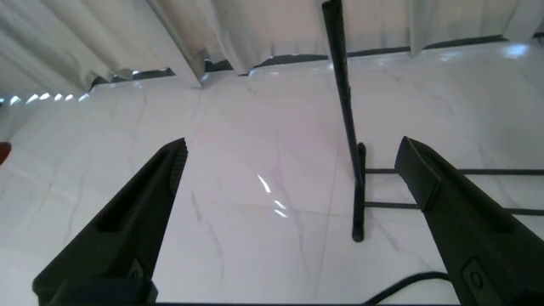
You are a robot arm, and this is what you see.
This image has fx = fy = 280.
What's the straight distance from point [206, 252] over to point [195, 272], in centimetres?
8.7
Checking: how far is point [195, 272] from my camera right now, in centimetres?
107.3
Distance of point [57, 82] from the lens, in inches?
84.6
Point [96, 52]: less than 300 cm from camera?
yes
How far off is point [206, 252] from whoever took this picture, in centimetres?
111.5
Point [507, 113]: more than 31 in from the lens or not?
yes
